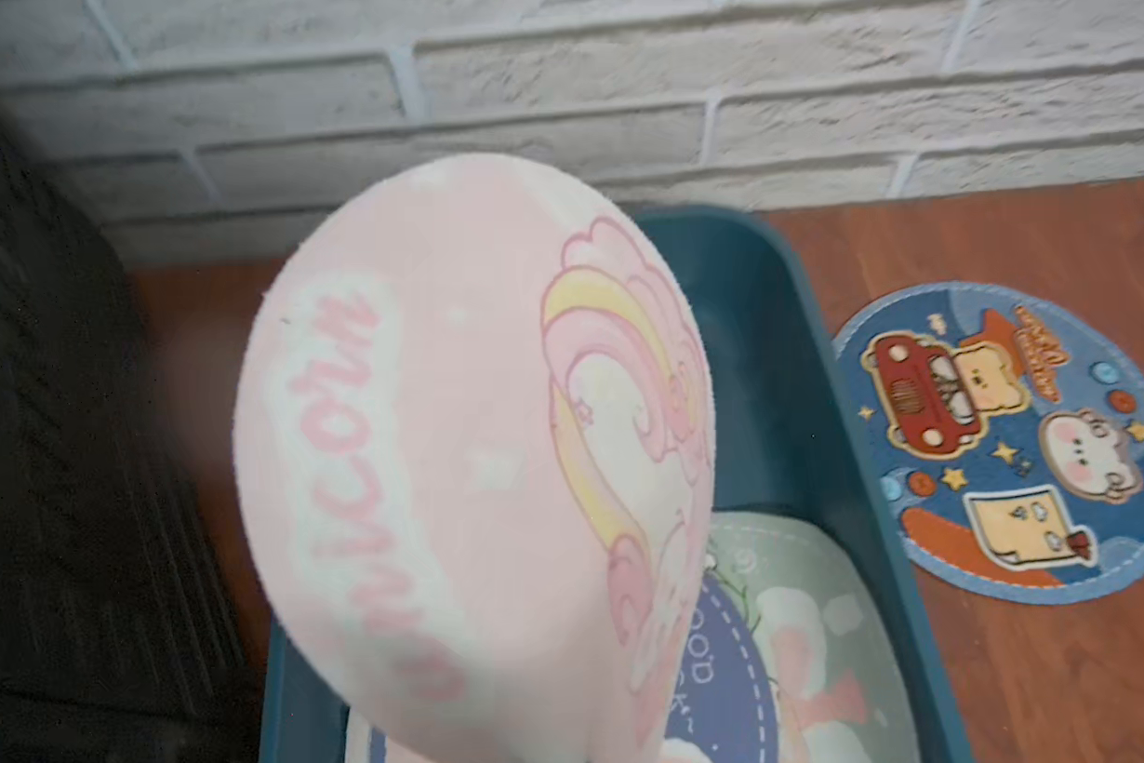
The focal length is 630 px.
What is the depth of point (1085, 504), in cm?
32.1
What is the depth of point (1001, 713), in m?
0.286
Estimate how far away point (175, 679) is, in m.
0.232
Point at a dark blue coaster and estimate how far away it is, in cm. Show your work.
Position in the image: (1032, 471)
Edge pixels: (968, 283), (1074, 601)
Apparent span = √((1074 − 968)² + (601 − 283)²) = 335 px
Real span ≈ 18.0 cm
Distance from the camera = focal length × real span ÷ apparent span = 630 × 18.0 ÷ 335 = 33.9 cm
